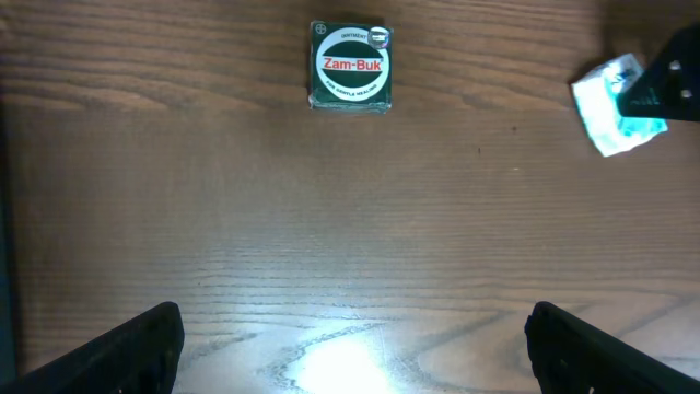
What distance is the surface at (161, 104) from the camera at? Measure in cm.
27.7 centimetres
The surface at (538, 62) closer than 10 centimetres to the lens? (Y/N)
N
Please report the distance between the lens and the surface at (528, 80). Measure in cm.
31.3 centimetres
